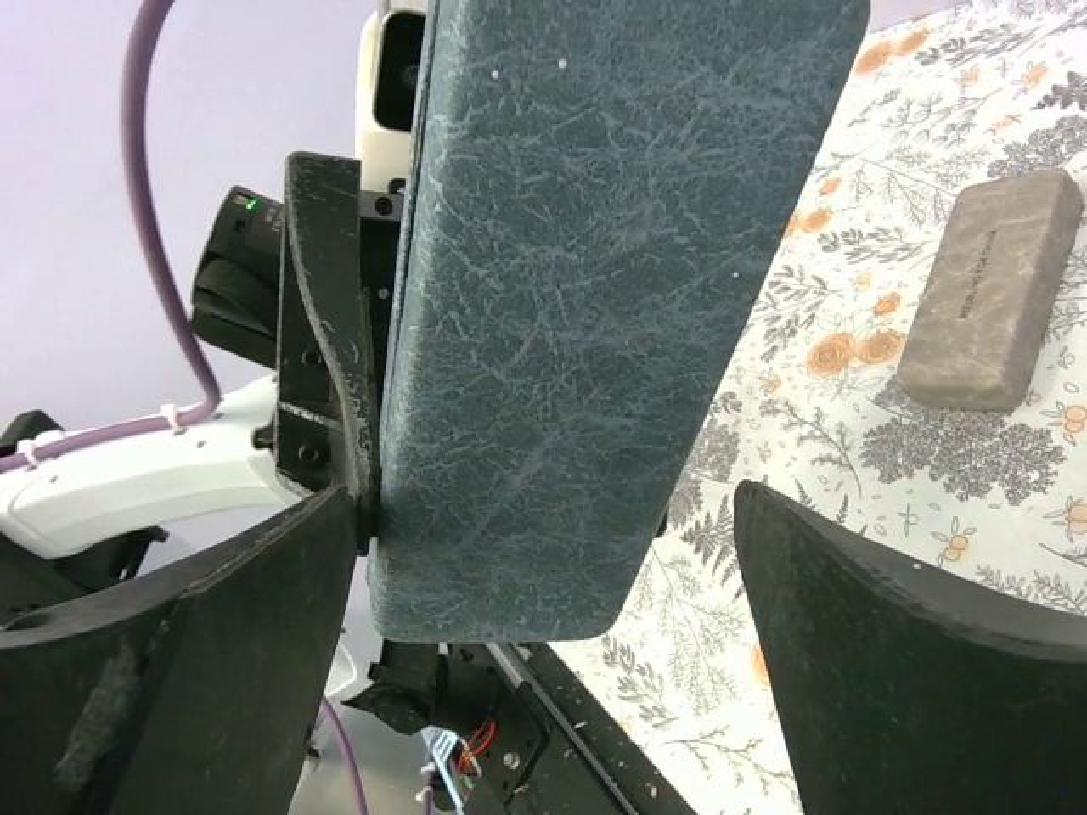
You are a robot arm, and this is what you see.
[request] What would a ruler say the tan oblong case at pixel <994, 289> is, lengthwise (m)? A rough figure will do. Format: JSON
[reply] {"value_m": 0.16}
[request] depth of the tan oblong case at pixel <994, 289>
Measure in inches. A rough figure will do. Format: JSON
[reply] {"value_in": 16}
